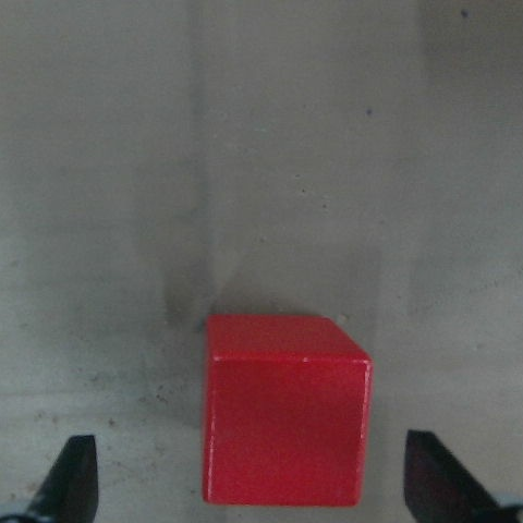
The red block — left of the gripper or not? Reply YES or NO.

NO

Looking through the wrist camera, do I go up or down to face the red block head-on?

up

